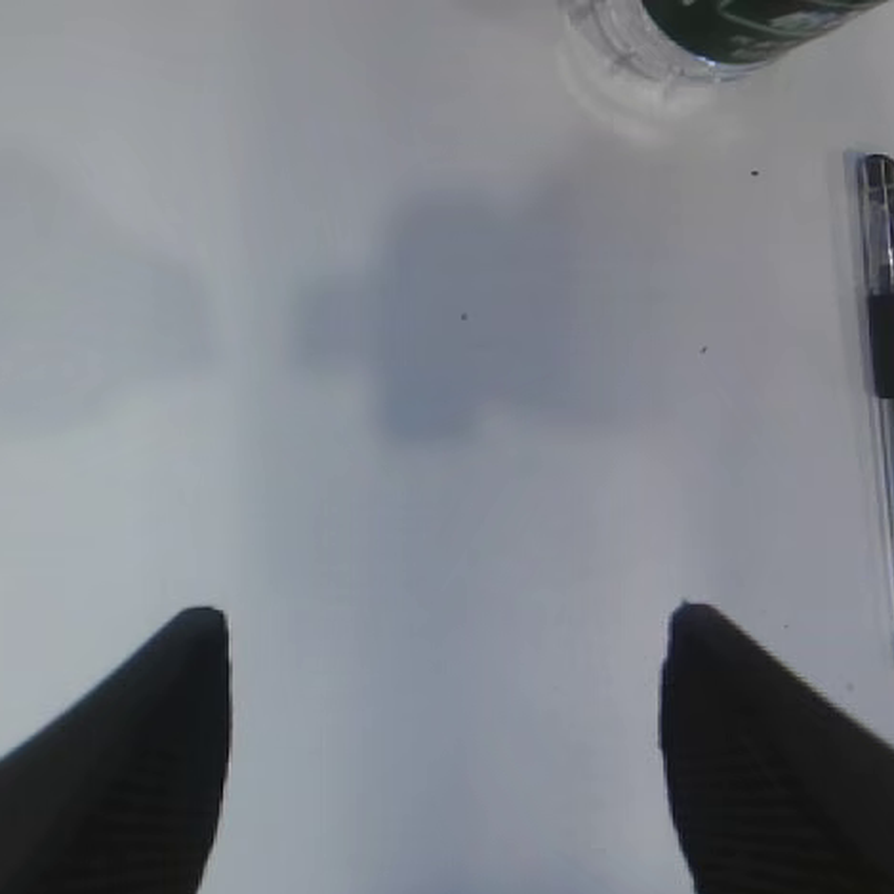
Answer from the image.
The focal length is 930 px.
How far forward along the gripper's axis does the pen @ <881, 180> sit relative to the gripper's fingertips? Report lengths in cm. Estimated 17.5 cm.
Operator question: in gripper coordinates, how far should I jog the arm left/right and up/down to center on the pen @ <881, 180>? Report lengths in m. Move 0.124 m to the right and 0.042 m up.
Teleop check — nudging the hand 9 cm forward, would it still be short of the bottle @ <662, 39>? yes
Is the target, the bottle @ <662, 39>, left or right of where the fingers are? The answer is right.
